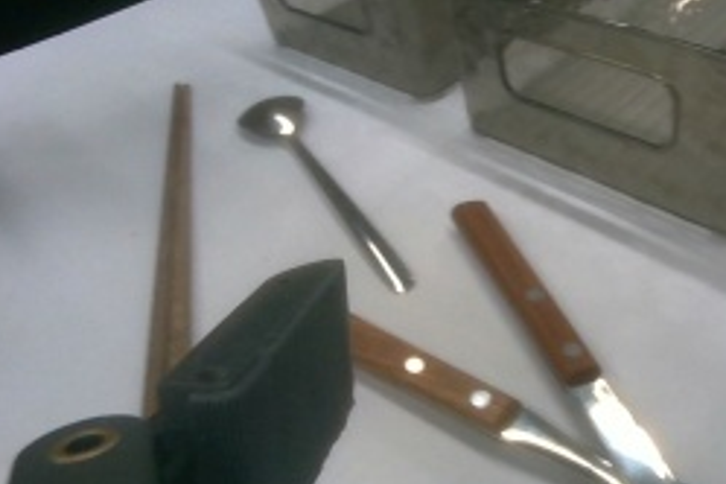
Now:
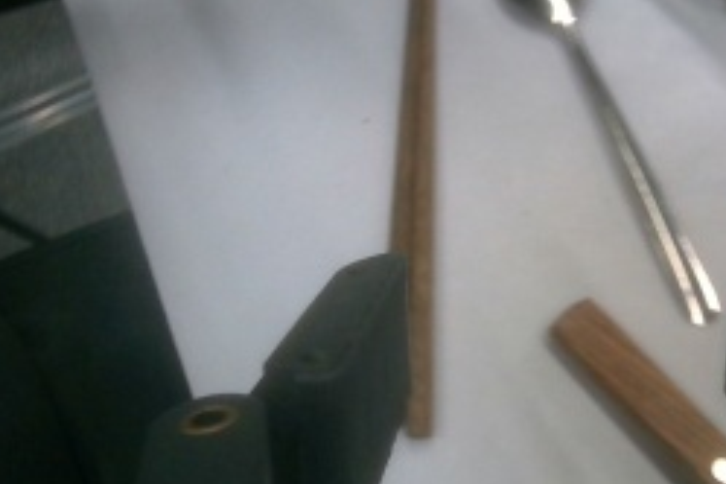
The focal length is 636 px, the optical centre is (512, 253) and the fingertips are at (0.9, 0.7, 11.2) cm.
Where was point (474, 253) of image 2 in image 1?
[224, 295]
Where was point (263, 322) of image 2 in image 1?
[52, 414]
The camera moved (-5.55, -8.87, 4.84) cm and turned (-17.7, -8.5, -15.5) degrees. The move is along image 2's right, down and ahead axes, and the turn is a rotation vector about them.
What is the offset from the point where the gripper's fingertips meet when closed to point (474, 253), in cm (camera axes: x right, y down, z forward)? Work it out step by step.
Match in image 1: (224, 295)
Lens distortion: small
Corrected for the turn = (224, 295) rotated by (17.7, 8.5, 15.5) degrees = (347, 34)
Disparity in y = 34 − 253 = -219 px
Pixels from centre = 34 − 253 = -219 px
Depth = (focal length × move down − pixels from centre × move ahead) ÷ disparity = (636 × (-8.87) − (-219) × 4.84) ÷ (-219) = (-5641.32 − (-1059.96)) ÷ (-219) = -4581.36 ÷ (-219) = 20.9 cm
Right of the camera = (x − centre x) × depth ÷ focal length = (474 − 512) × 20.9 ÷ 636 = -1.2 cm
Down from the camera = (y − centre y) × depth ÷ focal length = (253 − 253) × 20.9 ÷ 636 = 0.0 cm
Offset = (right, down, depth) − fingertips = (-1.2, 0.0, 20.9) − (0.9, 0.7, 11.2) = (-2.1, -0.7, 9.7) cm
Would closing now pinch that exact spot? no
